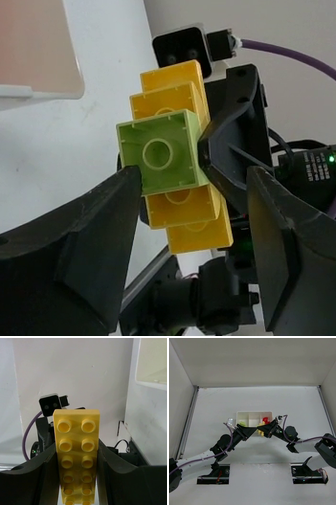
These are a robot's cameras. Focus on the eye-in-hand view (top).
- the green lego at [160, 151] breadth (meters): 0.034
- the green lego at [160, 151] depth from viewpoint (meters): 0.165
